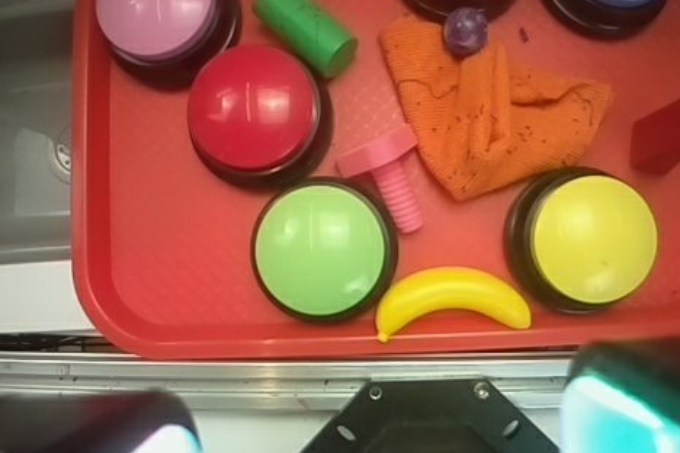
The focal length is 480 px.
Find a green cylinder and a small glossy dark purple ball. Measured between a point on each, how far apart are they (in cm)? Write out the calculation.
Green cylinder: at (304, 23), depth ~ 27.0 cm
Small glossy dark purple ball: at (465, 31), depth ~ 26.8 cm
Offset across the image ~ 9.2 cm
Depth offset = 27.0 - 26.8 = 0.2 cm
Straight-line distance = sqrt(offset across the image**2 + depth offset**2) = sqrt(9.2**2 + 0.2**2) = 9.2 cm
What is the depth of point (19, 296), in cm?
29.6
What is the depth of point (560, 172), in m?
0.279
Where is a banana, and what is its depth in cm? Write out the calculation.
Location: (452, 301)
Edge pixels: (378, 307), (520, 294)
Size in the image = sqrt((520 - 378)**2 + (307 - 294)**2) = 143 px
Real size ~ 8.2 cm
Depth = focal length * real size / size in the image = 480 * 8.2 / 143 = 27.5 cm
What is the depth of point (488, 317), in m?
0.283
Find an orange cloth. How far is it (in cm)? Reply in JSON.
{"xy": [503, 111], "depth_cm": 25.6}
